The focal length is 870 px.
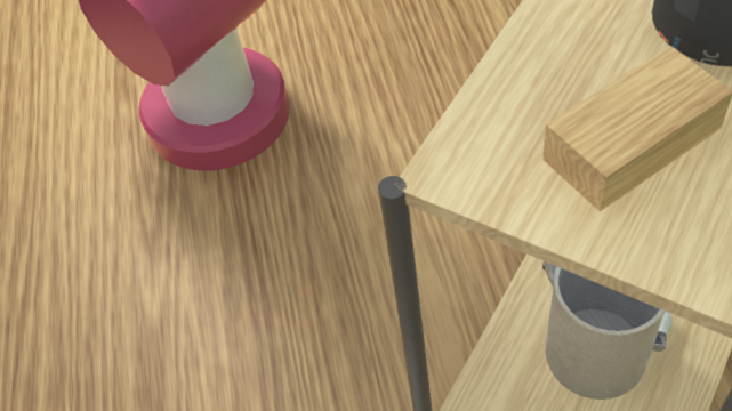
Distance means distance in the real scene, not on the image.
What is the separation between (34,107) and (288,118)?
26.6 cm

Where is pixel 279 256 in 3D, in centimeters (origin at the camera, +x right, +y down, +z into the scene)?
(-7.6, 4.4, 77.2)

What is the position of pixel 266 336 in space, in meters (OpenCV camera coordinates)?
(-0.081, 0.108, 0.727)

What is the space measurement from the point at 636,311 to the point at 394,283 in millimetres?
272

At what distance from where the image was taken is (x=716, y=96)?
0.387 metres

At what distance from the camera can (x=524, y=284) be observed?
28.22 inches

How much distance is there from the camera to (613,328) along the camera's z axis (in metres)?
0.680

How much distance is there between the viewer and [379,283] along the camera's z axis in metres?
0.744

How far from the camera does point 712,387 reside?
0.646 m

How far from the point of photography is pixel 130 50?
74.7 centimetres

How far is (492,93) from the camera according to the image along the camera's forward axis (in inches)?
17.20

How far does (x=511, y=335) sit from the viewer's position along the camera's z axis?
691 mm

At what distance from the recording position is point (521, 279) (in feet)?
2.364

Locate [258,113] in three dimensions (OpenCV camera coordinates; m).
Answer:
(-0.101, -0.086, 0.829)
